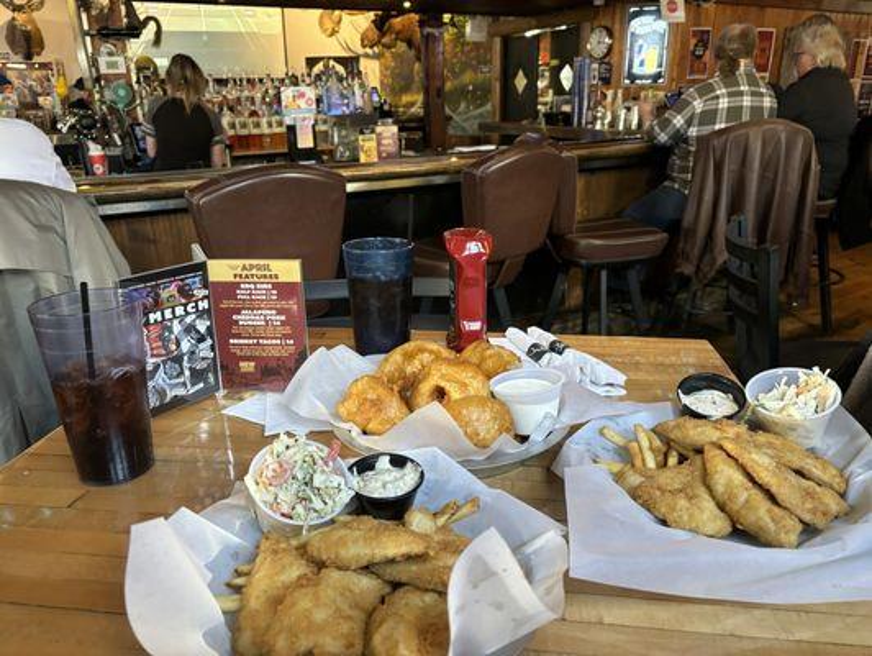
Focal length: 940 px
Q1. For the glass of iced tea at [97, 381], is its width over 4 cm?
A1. Yes

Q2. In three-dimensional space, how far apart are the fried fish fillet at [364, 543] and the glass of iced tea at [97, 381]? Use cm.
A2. 29

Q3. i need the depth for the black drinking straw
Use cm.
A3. 76

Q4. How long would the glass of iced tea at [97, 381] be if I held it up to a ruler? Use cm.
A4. 16

